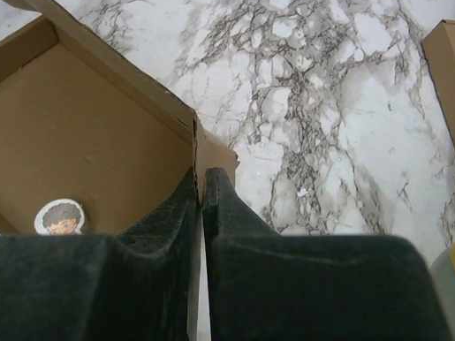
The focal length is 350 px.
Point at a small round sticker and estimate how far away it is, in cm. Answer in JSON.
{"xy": [62, 217], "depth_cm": 23.4}
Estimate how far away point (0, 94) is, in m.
0.287
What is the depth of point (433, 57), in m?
0.346
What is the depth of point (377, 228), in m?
0.268
